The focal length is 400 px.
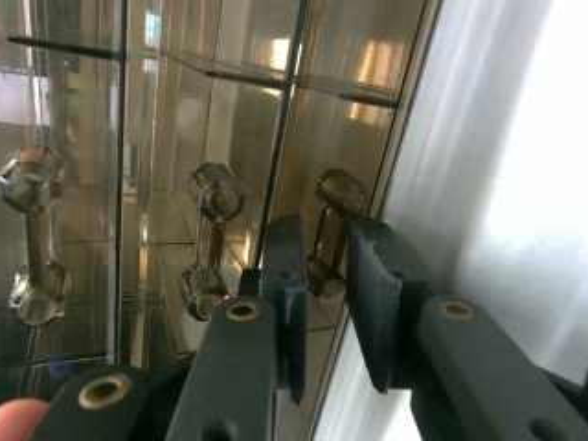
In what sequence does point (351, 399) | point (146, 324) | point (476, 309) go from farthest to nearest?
point (351, 399) > point (146, 324) > point (476, 309)

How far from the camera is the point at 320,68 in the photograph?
8.2cm

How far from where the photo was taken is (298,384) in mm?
73

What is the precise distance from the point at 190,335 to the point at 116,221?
0.032 m

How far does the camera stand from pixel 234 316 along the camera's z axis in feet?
0.209

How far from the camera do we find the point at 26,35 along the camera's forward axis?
61 millimetres

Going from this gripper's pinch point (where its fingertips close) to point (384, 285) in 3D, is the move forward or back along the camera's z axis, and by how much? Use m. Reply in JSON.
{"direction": "back", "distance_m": 0.040}

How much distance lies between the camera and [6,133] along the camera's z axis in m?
0.064

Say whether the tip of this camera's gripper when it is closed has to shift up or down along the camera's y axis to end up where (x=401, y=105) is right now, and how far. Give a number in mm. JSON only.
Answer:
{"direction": "up", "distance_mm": 36}

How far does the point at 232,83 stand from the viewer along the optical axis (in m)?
0.075

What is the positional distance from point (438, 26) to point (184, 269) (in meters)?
0.083

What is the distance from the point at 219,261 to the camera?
0.270 ft

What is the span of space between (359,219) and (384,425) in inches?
2.46

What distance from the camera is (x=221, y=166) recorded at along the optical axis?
0.252 feet

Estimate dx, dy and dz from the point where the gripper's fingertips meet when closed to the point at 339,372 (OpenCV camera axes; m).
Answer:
(0.006, 0.043, 0.019)

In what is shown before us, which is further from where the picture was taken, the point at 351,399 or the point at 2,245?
the point at 351,399

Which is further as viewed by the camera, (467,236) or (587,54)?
(467,236)

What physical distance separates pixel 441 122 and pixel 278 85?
0.155ft

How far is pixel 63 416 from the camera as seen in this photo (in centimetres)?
5.0

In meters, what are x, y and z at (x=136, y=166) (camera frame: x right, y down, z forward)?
(-0.029, -0.010, 0.074)

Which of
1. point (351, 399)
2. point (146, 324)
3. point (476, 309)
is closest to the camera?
point (476, 309)

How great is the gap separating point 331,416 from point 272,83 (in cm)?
11.5

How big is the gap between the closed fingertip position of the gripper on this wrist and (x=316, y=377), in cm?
5.2

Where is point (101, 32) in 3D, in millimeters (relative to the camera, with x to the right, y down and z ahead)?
(-32, -31, 65)

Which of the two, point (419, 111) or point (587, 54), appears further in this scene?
point (419, 111)

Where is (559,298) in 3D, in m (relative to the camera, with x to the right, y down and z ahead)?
(0.053, 0.016, 0.080)

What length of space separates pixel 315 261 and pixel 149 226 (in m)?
0.040
